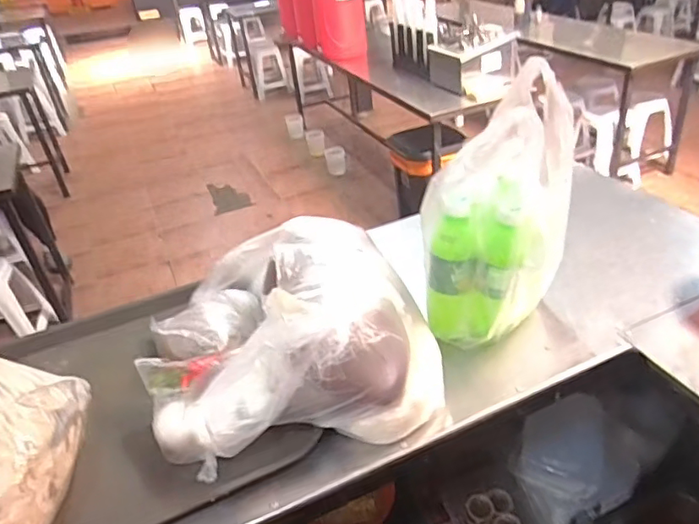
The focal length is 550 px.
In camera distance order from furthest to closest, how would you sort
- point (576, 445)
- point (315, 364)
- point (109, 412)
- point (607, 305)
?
point (576, 445) > point (607, 305) > point (109, 412) > point (315, 364)

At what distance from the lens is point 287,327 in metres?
0.509

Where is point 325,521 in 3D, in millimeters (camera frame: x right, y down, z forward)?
(-41, 453, 970)

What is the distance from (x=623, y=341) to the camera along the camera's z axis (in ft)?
2.111

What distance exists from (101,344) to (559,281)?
2.029ft

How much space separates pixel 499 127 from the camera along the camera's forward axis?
58.2 centimetres

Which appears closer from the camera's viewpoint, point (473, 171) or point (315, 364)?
point (315, 364)

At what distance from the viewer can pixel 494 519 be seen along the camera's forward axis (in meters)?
0.854

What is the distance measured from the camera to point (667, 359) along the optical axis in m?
0.599

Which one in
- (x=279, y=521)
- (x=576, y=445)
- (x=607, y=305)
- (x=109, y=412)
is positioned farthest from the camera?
(x=279, y=521)

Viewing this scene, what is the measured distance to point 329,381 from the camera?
506 mm

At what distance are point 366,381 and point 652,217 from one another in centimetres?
61.6

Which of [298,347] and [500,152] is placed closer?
[298,347]

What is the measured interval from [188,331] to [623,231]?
0.648 metres

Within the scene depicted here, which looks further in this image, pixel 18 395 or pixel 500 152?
pixel 500 152

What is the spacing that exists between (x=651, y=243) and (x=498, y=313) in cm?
33.9

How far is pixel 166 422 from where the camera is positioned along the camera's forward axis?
55.5 cm

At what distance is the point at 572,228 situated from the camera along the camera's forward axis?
84.6 centimetres

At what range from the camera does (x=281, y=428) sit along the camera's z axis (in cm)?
57.5

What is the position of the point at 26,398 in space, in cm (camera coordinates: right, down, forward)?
(-29.0, 12.3, 51.3)

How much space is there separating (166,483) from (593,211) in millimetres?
726

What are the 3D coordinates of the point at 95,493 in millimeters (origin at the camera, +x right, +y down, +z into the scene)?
(-245, 224, 548)

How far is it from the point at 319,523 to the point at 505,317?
56.6 centimetres
